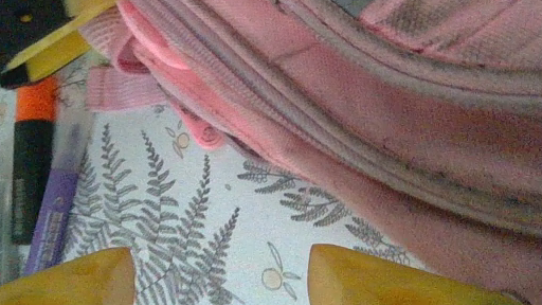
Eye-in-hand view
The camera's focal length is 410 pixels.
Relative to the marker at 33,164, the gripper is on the right.
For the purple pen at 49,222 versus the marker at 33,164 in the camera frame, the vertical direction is down.
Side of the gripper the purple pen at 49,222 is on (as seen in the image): left
